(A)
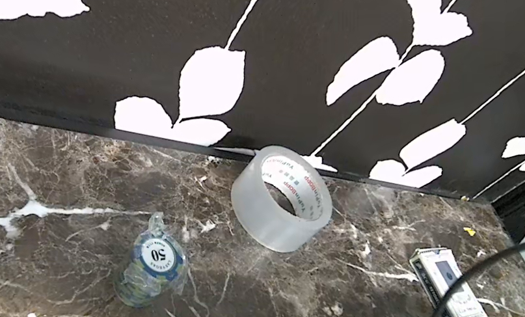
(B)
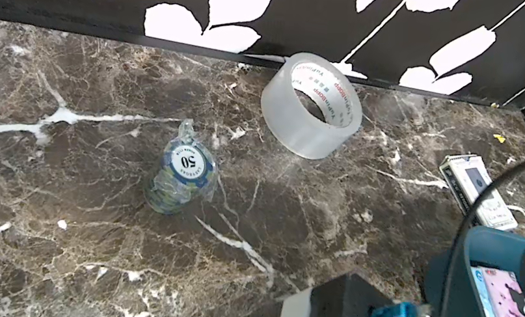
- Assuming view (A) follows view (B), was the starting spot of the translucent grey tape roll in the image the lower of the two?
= no
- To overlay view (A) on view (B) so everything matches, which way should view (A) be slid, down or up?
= up
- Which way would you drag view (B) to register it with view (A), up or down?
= down
